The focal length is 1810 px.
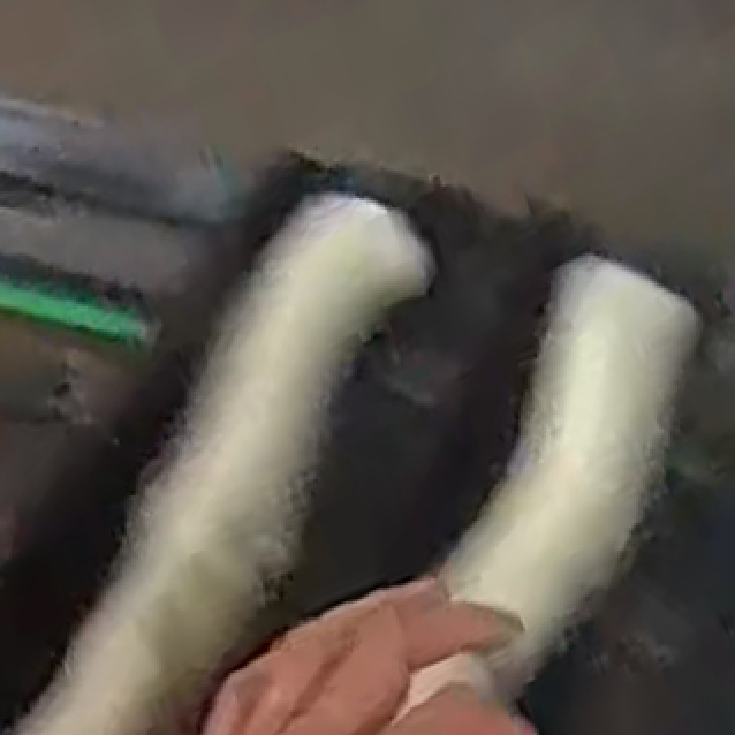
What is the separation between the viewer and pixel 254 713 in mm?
493

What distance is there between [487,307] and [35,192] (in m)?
0.264

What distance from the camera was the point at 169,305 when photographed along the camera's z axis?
2.971 ft

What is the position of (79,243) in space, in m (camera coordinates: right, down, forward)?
(-0.136, -0.059, 0.880)

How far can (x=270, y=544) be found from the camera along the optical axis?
25.07 inches

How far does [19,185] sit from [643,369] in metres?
0.329

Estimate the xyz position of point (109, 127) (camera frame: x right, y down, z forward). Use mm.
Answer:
(-116, -108, 835)

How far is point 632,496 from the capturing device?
0.674 m

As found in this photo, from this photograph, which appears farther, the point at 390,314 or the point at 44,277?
the point at 44,277

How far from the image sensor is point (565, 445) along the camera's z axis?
2.144 feet

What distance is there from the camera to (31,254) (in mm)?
888

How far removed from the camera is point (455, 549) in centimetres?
63.4

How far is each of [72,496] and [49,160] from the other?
9.51 inches

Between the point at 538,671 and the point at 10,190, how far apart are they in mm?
379

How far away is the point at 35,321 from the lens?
915mm

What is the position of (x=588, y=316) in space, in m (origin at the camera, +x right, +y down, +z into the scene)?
(0.084, -0.019, 0.683)

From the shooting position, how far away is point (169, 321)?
90.9 centimetres

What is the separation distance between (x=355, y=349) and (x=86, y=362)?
11.67 inches

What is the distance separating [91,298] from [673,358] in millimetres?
324
